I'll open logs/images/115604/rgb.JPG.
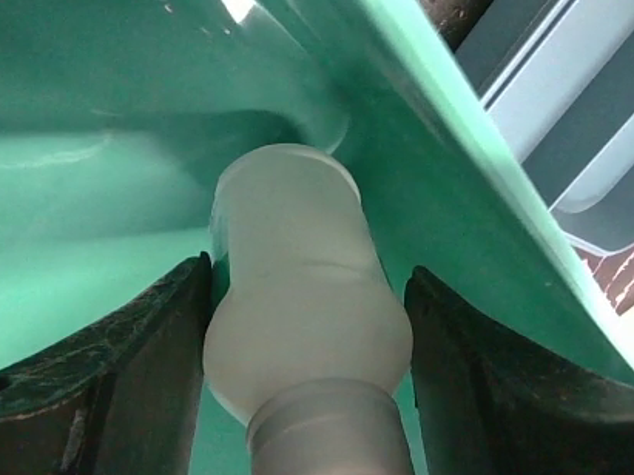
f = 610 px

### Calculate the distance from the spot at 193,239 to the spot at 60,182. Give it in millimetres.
50 mm.

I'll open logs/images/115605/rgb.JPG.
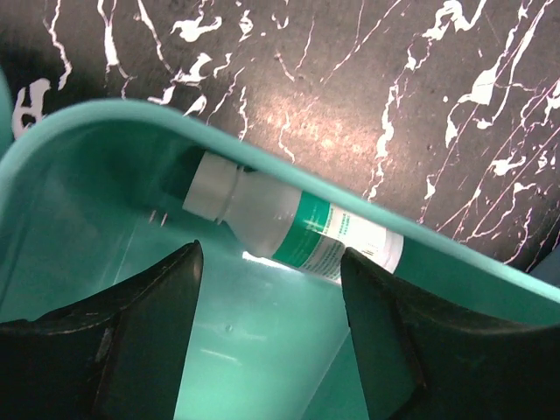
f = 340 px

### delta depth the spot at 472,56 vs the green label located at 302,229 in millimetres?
38 mm.

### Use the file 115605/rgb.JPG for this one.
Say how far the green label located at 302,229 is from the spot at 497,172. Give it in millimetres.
137 mm.

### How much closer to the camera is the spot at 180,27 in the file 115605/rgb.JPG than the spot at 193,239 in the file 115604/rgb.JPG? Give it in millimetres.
45 mm.

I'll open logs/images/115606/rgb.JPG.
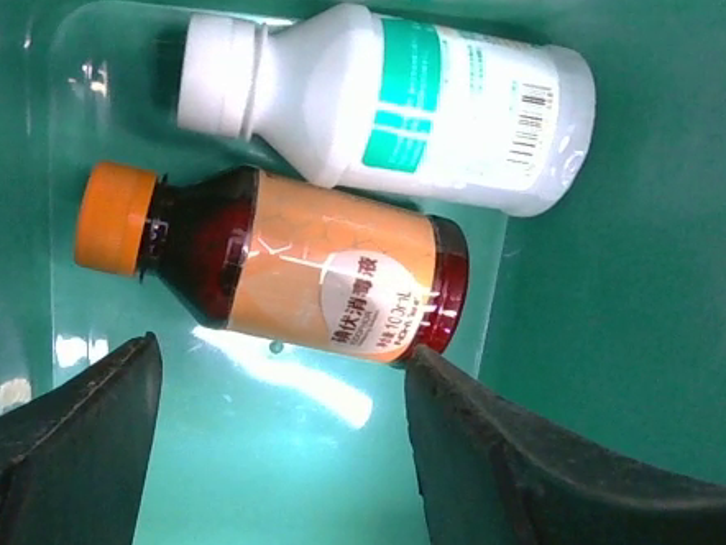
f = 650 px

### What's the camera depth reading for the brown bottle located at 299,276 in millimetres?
167 mm.

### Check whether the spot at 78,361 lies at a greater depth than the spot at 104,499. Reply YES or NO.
YES.

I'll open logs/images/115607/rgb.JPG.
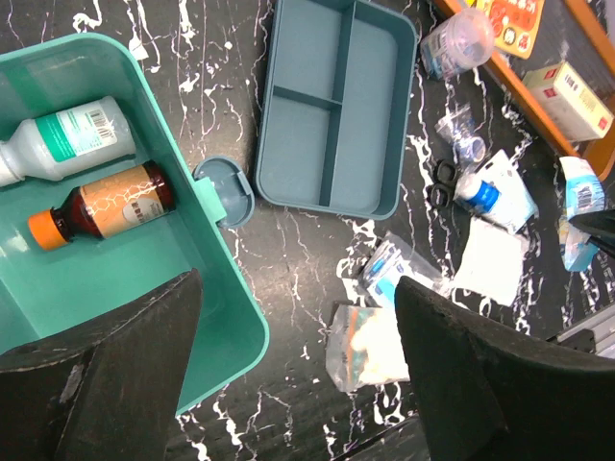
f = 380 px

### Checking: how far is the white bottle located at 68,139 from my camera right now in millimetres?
260 mm.

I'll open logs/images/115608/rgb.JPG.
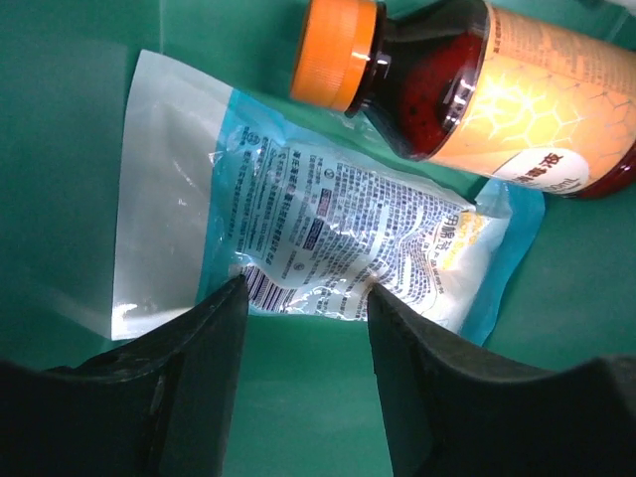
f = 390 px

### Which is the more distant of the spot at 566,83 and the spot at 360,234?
The spot at 360,234.

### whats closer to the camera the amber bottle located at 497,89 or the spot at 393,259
The amber bottle located at 497,89.

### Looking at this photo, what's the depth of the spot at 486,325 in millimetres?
164 mm.

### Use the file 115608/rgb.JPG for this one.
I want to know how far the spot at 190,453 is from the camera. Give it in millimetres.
82 mm.

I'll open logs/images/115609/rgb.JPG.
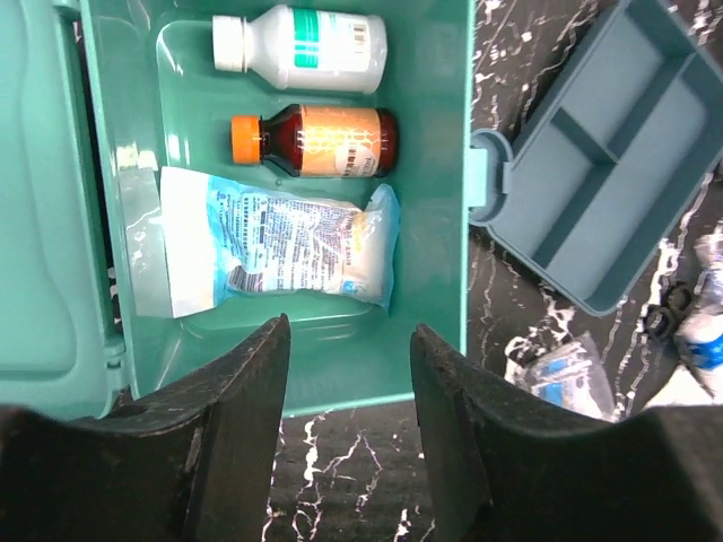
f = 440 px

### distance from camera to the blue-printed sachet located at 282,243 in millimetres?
289 mm.

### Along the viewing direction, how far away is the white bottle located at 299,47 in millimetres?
249 mm.

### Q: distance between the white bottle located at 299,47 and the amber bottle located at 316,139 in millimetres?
51 mm.

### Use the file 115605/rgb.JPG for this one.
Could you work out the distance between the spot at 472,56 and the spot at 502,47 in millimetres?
18 mm.

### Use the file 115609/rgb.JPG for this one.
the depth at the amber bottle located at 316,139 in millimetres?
261 mm.

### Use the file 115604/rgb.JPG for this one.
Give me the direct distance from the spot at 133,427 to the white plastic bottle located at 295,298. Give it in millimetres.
41 mm.

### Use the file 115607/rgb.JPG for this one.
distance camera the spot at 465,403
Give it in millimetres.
84 mm.

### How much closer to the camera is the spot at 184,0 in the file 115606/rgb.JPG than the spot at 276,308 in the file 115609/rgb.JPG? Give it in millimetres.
149 mm.

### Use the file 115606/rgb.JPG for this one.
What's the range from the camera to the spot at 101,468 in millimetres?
103 mm.

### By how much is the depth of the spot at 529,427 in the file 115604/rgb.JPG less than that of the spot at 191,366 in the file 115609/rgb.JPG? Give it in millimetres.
204 mm.

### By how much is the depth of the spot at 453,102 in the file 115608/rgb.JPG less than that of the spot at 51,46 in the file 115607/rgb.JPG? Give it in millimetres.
95 mm.

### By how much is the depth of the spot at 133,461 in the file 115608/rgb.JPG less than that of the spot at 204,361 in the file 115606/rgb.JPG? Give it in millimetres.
142 mm.

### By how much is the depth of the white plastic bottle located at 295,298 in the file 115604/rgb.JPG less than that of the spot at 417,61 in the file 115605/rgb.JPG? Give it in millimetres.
67 mm.

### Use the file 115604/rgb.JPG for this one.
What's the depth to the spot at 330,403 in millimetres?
102 mm.

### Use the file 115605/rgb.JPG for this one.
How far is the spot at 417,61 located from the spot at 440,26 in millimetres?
21 mm.

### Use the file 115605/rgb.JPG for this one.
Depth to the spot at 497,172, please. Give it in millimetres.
202 mm.

